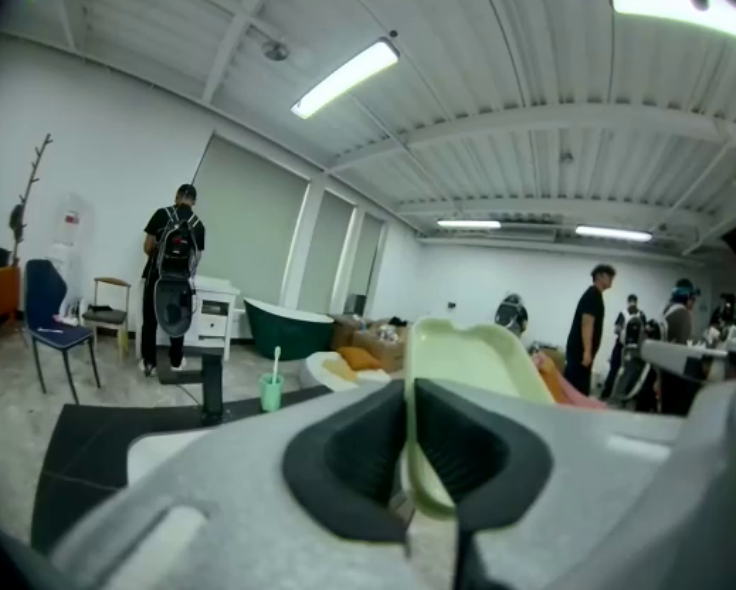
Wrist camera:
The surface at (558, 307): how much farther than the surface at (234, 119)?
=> 1.20m.
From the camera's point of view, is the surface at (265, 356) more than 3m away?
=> No.
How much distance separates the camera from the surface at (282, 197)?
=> 2.78m.
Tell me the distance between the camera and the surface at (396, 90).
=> 1.36m.
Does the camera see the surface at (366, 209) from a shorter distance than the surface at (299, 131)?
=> No.
